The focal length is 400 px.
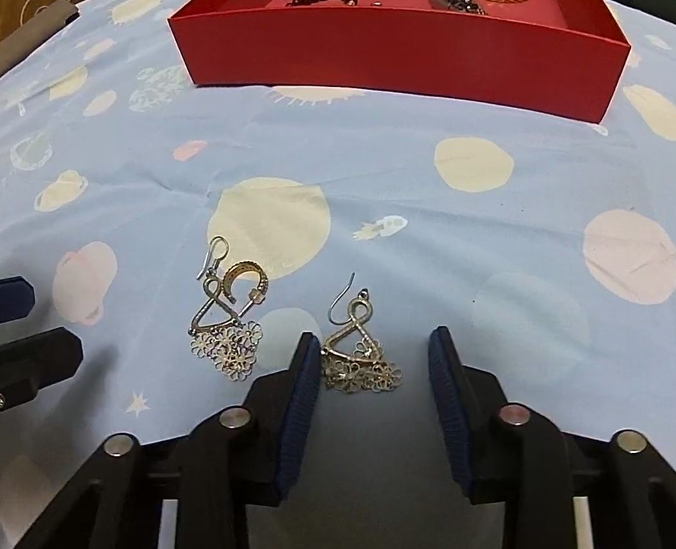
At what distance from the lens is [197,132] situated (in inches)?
7.78

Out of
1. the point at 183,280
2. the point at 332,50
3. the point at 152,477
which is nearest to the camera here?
the point at 152,477

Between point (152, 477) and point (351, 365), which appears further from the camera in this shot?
point (351, 365)

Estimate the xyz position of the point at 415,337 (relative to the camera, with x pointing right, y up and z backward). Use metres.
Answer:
(0.025, -0.021, -0.129)

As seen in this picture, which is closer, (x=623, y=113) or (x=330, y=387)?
(x=330, y=387)

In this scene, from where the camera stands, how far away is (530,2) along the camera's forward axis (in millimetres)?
233

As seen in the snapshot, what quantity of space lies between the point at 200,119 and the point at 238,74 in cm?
3.4

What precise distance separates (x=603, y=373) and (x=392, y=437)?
7.4 cm

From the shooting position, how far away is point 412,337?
0.424 ft

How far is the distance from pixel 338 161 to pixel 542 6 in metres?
0.23

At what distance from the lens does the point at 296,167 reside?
0.17 meters

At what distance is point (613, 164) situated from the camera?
14.9 centimetres

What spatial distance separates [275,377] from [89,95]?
288 mm

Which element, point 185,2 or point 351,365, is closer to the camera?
point 351,365

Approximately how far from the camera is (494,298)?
0.13m

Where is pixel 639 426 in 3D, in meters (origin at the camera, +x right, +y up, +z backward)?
(0.099, -0.055, -0.099)

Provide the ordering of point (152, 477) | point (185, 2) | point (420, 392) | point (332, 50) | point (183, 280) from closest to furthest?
1. point (152, 477)
2. point (420, 392)
3. point (183, 280)
4. point (332, 50)
5. point (185, 2)

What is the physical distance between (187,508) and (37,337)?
87 mm

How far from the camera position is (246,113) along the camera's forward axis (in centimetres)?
19.8

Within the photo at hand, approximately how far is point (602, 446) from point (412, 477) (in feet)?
0.19

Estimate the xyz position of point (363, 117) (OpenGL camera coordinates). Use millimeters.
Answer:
(12, 75, -182)

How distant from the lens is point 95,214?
0.18 m

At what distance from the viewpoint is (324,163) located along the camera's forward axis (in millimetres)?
171
